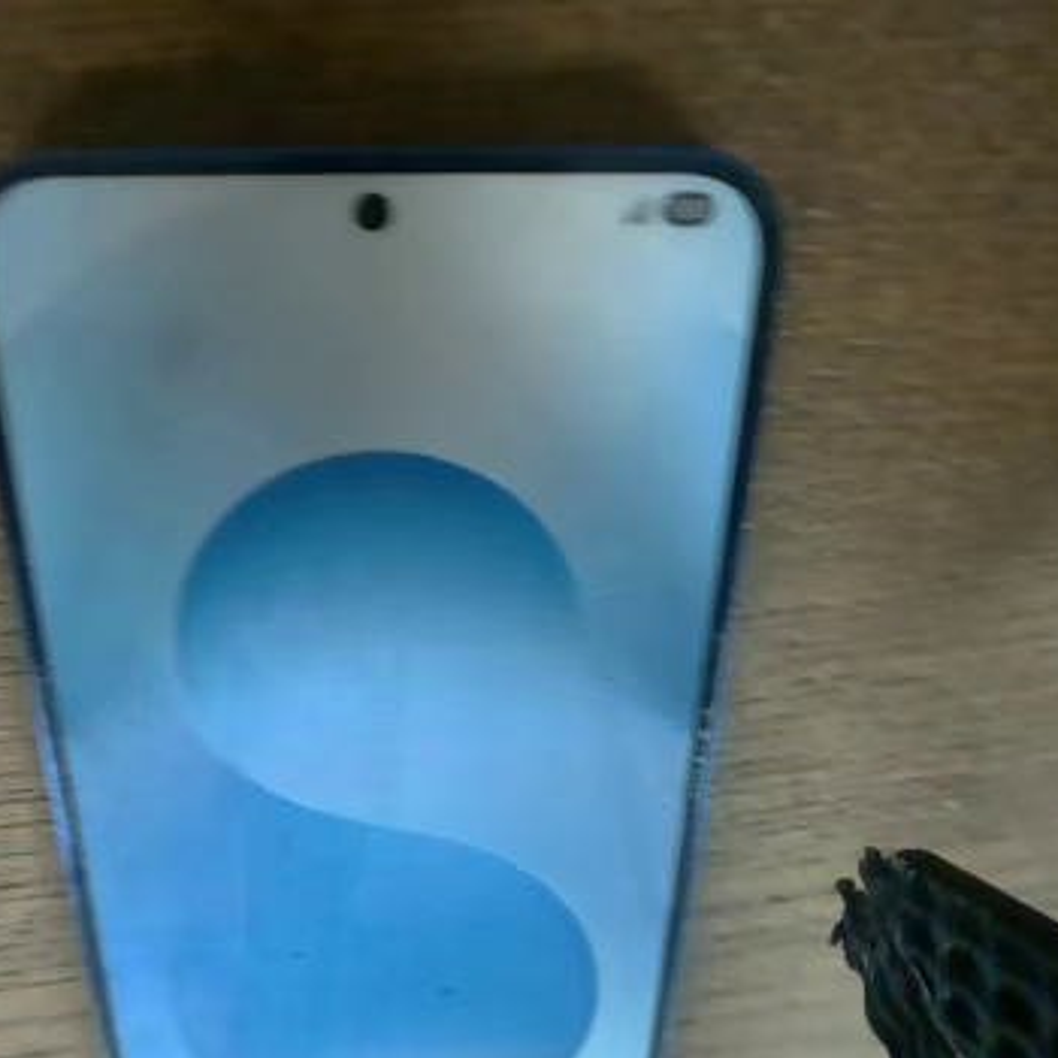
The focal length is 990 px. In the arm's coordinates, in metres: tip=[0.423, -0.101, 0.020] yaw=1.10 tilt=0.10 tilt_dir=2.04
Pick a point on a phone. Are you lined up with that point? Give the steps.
Phone: at (370, 373)
Where the gripper would land: (405, 778)
Offset right in the picture ≈ -0.004 m
Offset up in the picture ≈ 0.047 m
Picture right, in the arm's axes = (cos(yaw), sin(yaw)) = (cos(1.10), sin(1.10)) = (0.454, 0.891)
Picture up, in the arm's axes = (-sin(yaw), cos(yaw)) = (-0.891, 0.454)
Move = offset right · picture right + offset up · picture up = -0.004 · (0.454, 0.891) + 0.047 · (-0.891, 0.454) = (-0.044, 0.018) m
Target = tip + move = (0.423, -0.101) + (-0.044, 0.018) = (0.379, -0.083) m
Distance to move = √((-0.044)² + 0.018²) = 0.048 m
Lined up (within 0.02 m)? 0.048 ≥ 0.02, so no
